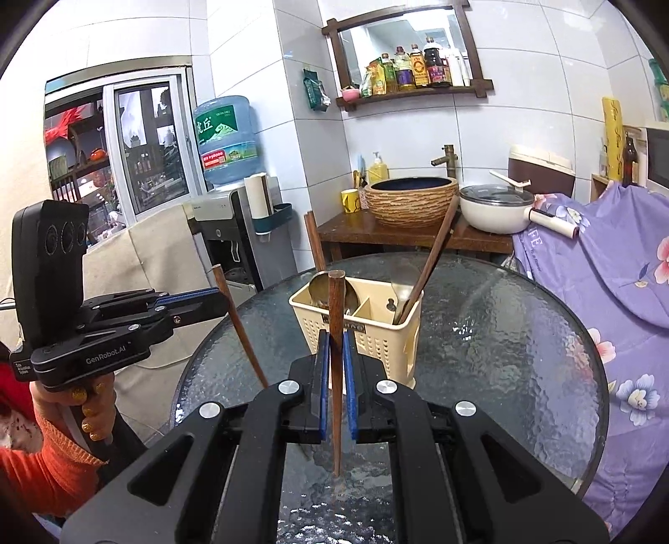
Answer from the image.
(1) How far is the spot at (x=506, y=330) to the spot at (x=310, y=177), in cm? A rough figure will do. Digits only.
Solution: 94
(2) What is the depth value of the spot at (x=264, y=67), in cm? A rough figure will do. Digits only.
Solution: 85
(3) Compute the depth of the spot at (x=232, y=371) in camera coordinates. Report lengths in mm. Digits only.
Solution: 414
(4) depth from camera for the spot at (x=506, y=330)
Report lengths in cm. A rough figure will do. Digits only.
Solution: 37
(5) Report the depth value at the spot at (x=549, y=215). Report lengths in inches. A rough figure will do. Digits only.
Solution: 22
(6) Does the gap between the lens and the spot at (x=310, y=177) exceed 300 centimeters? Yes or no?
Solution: no
